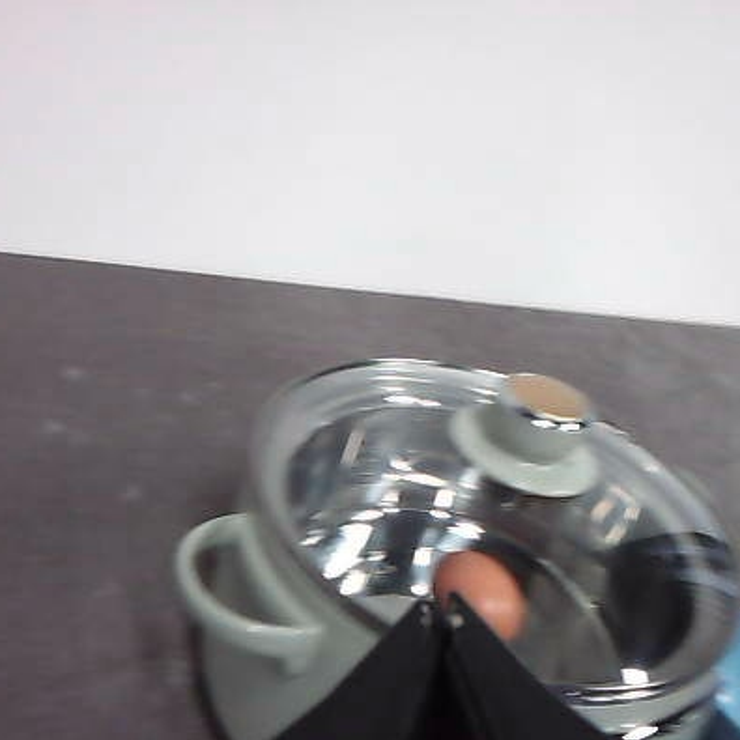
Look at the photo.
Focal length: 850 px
[request] Align with the lid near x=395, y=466: left or right?
[reply] Left.
[request] For alignment with the brown egg, would you move the gripper left or right?
[reply] Right.
[request] How far does the hand need to go straight ahead to be even with the brown egg? Use mm.
[reply] 269 millimeters.
